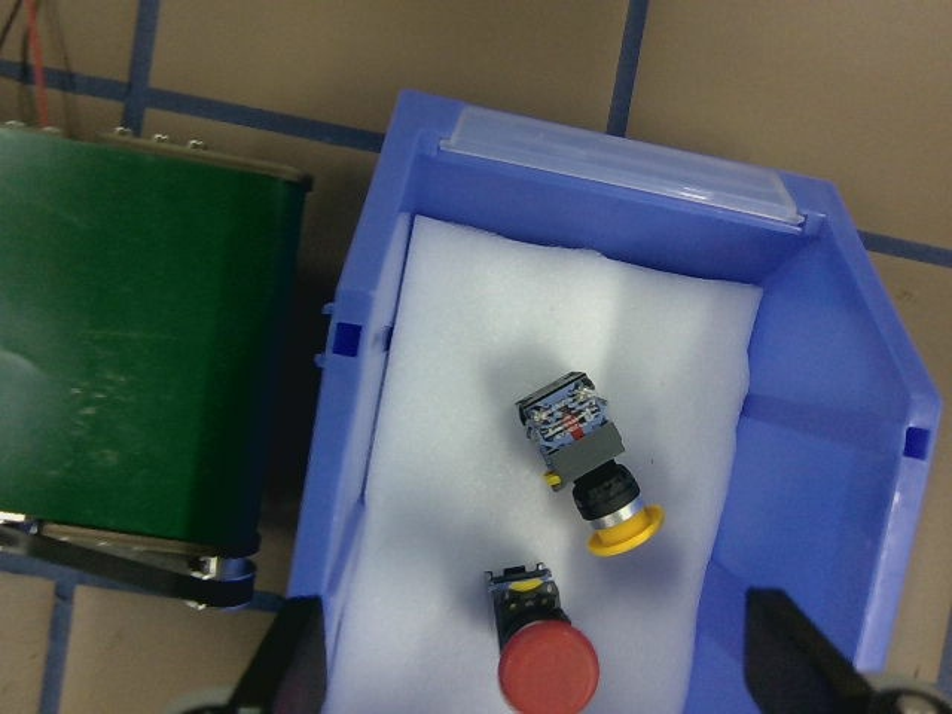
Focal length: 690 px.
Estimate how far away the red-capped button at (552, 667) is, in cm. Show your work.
Real span: about 3.7 cm
Edges: (499, 667), (598, 667)
Span in pixels = 598 - 499 = 99 px
Depth = focal length * real span / span in pixels = 690 * 3.7 / 99 = 25.8 cm
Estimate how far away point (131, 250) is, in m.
0.27
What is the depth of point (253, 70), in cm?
33.9
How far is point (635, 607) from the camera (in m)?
0.34
